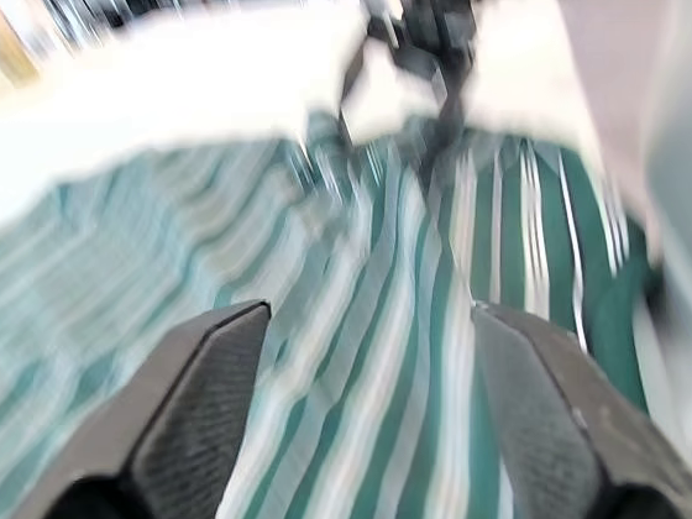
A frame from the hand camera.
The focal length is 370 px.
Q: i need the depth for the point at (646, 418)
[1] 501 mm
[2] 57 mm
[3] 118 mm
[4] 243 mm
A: [2]
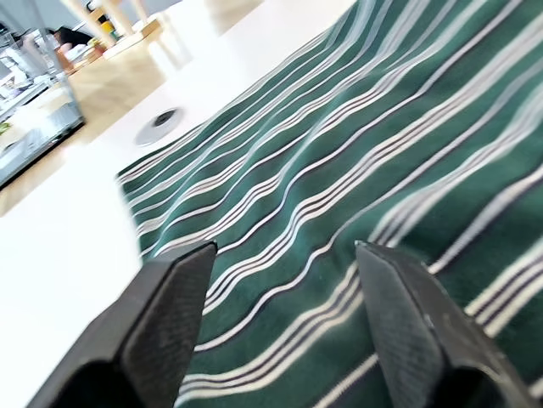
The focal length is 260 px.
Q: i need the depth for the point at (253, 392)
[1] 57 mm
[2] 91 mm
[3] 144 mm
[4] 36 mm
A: [2]
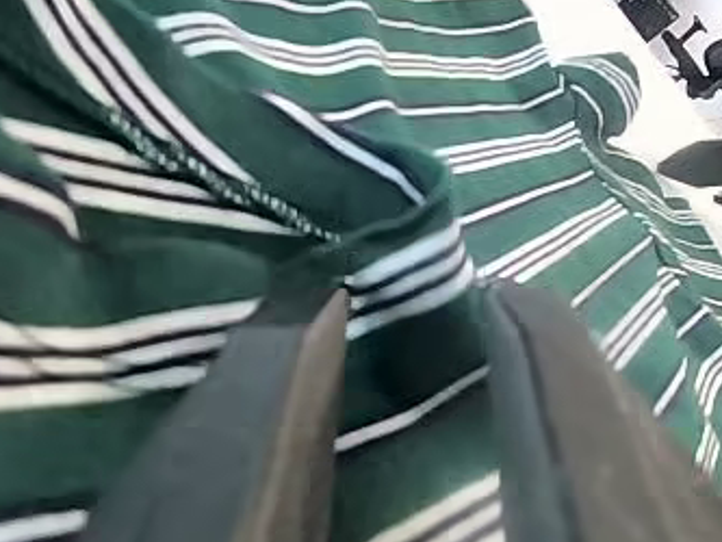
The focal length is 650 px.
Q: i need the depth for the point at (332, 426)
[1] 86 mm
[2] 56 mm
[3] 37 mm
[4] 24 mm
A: [1]
